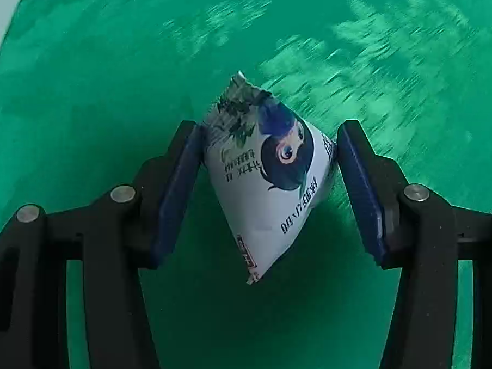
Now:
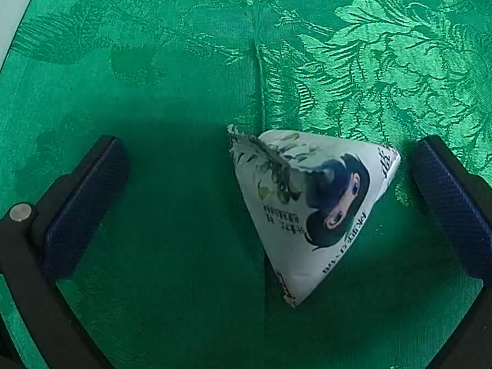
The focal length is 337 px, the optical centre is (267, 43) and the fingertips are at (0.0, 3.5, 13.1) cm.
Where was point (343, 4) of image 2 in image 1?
[269, 57]
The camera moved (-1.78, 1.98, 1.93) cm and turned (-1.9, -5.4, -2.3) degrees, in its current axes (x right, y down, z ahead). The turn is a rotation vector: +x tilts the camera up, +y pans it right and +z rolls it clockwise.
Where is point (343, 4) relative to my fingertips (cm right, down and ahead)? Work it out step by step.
Same point in image 1: (269, 57)
Lens distortion: small
Corrected for the turn = (269, 57) rotated by (1.9, 5.4, 2.3) degrees = (301, 47)
Shift in y = 47 - 4 = 43 px
Pixels from centre = 47 - 43 = 4 px
Depth = (focal length · move down - pixels from centre · move ahead) / shift = (337 · 1.98 - 4 · 1.93) / 43 = (667.26 - 7.72) / 43 = 659.54 / 43 = 15.3 cm
Right of the camera = (x - centre x) · depth / focal length = (343 - 267) · 15.3 / 337 = 3.5 cm
Down from the camera = (y - centre y) · depth / focal length = (4 - 43) · 15.3 / 337 = -1.8 cm
From the fingertips = (right, down, depth) - fingertips = (3.5, -1.8, 15.3) - (0.0, 3.5, 13.1) = (3.5, -5.3, 2.2) cm
Is that point where the fingertips would close? no
